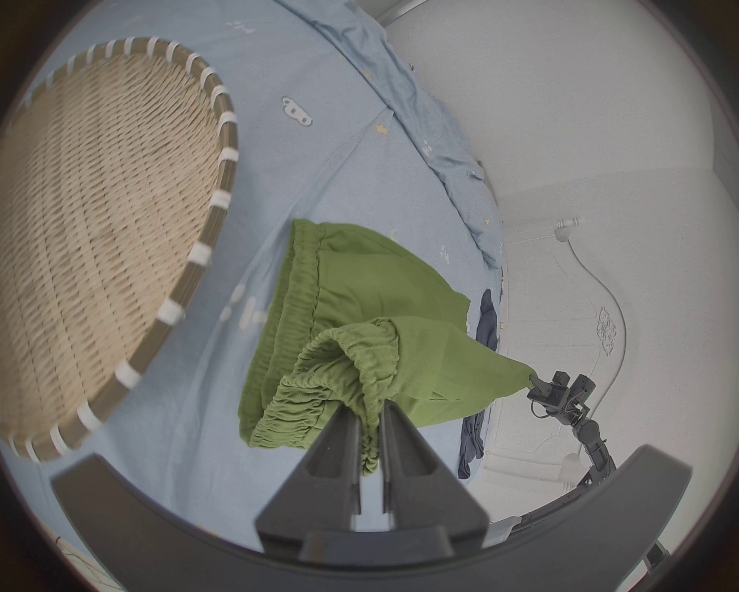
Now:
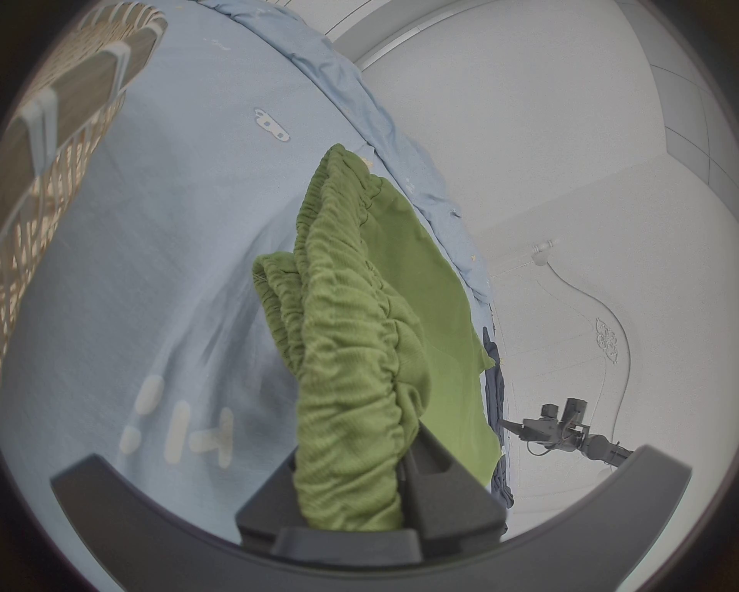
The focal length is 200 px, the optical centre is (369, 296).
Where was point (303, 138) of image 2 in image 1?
[324, 118]
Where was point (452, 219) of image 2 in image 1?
[470, 181]
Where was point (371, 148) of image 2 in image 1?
[390, 112]
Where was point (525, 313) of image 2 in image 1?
[534, 285]
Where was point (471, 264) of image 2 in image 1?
[483, 227]
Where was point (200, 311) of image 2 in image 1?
[261, 254]
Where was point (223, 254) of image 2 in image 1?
[272, 221]
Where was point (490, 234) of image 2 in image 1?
[518, 199]
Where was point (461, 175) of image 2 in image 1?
[495, 134]
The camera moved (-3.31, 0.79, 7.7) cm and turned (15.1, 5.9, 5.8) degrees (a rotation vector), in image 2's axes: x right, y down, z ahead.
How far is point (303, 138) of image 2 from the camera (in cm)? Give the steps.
Match in image 1: (324, 118)
Lens distortion: too large to triangulate
Estimated depth ≈ 18.9 cm
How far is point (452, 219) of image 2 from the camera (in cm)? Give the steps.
Match in image 1: (470, 181)
Lens distortion: too large to triangulate
Estimated depth ≈ 59.0 cm
